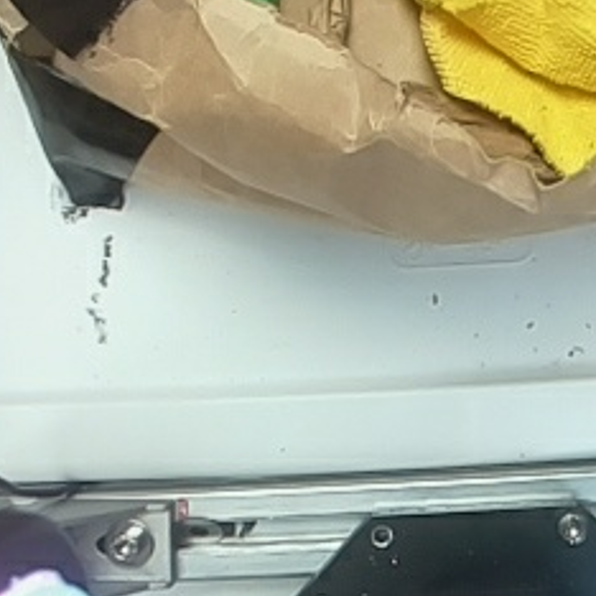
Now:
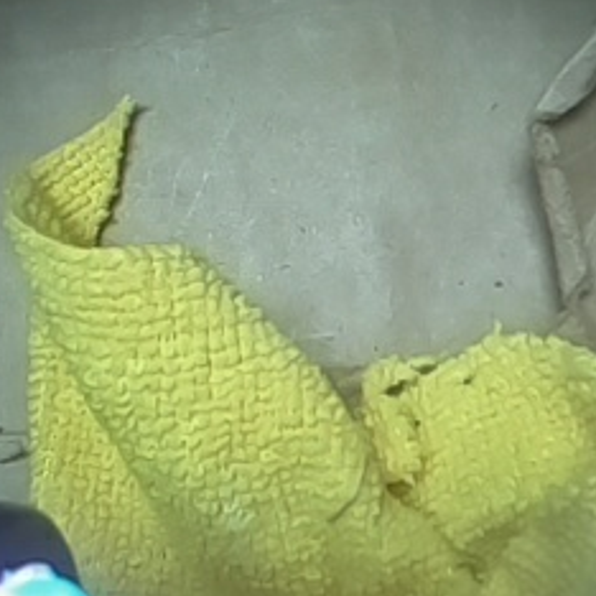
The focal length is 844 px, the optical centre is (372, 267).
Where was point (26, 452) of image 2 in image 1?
out of view
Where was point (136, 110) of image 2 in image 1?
out of view
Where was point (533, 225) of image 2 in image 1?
out of view
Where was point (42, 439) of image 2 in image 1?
out of view
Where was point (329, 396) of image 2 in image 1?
out of view
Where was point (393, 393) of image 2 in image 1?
out of view
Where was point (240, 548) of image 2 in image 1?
out of view
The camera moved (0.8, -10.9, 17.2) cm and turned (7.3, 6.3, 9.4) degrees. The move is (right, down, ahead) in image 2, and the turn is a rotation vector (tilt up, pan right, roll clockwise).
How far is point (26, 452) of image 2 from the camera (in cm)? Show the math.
Same point in image 1: out of view, so can't triangulate
Depth by eye ≈ 12.5 cm
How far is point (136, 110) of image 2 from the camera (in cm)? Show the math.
Same point in image 1: out of view, so can't triangulate
Depth by eye ≈ 13.7 cm
